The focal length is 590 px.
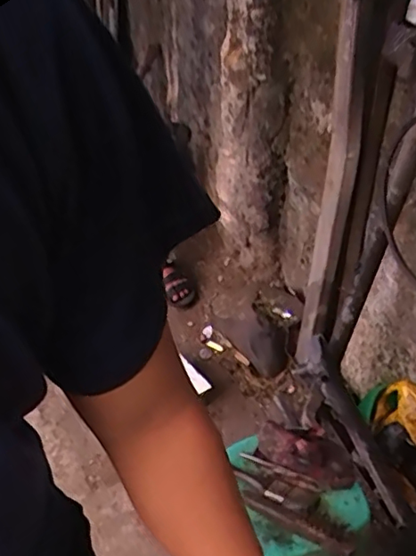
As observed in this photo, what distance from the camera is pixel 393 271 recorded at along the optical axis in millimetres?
1347

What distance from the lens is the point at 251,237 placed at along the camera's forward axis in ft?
6.25

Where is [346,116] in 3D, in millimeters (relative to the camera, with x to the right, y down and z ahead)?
(300, -347, 1292)

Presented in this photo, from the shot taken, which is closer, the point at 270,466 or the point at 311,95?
the point at 270,466

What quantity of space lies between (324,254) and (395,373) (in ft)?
1.23

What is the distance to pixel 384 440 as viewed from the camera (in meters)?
1.36

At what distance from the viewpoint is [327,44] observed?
1438 millimetres

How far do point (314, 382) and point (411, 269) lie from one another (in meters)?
0.46

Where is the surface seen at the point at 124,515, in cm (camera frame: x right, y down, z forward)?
(-20.5, 58.0, 140.5)

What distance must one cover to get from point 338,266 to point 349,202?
0.19m

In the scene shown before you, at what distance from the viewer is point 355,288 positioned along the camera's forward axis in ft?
4.71

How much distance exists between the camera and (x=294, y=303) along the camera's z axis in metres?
1.76

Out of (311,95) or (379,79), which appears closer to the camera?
(379,79)

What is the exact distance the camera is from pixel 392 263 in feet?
4.38

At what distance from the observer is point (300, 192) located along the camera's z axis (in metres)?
1.68

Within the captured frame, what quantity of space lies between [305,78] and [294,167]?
0.24m

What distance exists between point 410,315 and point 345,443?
36.6cm

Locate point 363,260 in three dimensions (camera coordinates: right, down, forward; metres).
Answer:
(0.362, -0.040, 1.353)

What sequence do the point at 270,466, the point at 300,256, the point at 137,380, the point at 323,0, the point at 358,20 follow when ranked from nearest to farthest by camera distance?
the point at 137,380 → the point at 270,466 → the point at 358,20 → the point at 323,0 → the point at 300,256

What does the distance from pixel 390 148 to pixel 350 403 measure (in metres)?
0.63

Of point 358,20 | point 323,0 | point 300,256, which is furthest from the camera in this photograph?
point 300,256

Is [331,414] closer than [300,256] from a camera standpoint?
Yes

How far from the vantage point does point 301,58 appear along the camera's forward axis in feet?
5.11
